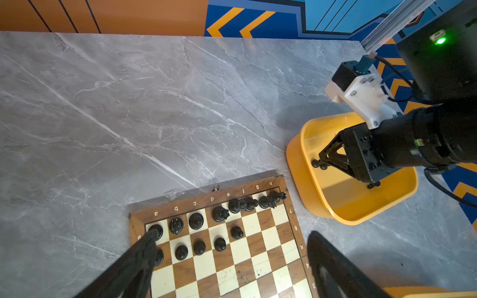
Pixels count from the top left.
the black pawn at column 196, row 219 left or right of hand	Left
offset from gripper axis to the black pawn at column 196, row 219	0.047 meters to the left; 0.095 meters down
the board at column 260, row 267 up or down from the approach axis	Down
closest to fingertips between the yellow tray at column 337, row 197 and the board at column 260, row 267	The board
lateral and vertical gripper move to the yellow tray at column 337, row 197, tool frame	0.207 meters to the right; 0.142 meters down
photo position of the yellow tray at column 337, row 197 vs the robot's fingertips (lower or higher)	Higher
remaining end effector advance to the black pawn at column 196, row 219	0.098 meters
